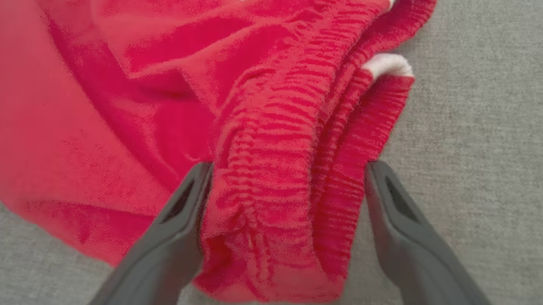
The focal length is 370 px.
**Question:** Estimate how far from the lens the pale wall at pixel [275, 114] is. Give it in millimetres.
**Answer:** No pale wall visible.

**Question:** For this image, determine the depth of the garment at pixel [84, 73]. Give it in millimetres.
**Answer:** 147 mm.

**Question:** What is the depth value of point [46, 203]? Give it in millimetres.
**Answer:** 129 mm.

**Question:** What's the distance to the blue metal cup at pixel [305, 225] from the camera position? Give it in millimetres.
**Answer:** Not in this picture.

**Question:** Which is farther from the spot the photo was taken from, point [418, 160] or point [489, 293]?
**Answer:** Point [418, 160].

